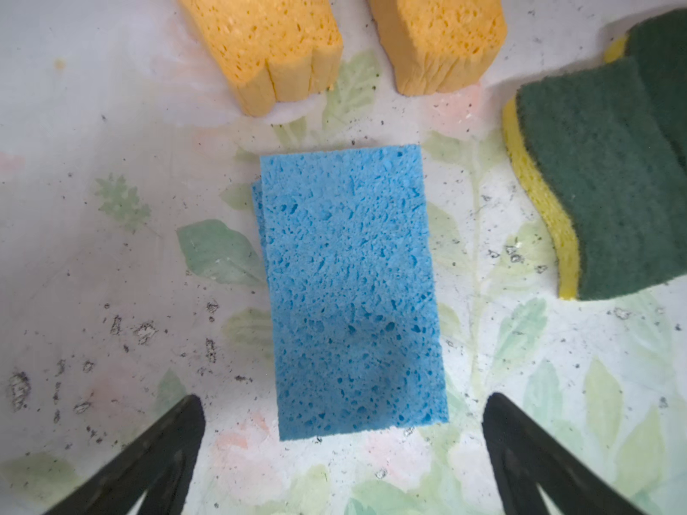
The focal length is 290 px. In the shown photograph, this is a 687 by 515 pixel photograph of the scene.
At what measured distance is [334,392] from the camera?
128 mm

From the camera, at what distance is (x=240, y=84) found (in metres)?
0.130

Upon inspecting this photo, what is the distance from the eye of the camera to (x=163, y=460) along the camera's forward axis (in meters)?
0.077

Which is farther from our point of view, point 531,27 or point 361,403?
point 531,27

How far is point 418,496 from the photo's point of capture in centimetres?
15.9

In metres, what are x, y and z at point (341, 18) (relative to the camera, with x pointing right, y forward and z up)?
(-0.001, 0.166, 0.132)

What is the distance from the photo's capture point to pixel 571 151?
0.142m

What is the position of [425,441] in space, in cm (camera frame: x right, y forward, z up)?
(4.4, 16.0, -9.3)

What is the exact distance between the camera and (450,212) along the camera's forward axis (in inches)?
6.44

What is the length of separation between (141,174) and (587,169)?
23.6cm

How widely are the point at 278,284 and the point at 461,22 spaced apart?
0.148m

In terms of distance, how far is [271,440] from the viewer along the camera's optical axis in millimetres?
158

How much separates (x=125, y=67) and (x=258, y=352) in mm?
170

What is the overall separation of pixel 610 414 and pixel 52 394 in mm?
305

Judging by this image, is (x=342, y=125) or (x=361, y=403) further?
(x=342, y=125)

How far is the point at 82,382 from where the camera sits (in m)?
0.158

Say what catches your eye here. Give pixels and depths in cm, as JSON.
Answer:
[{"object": "blue sponge", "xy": [349, 290], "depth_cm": 13.1}]
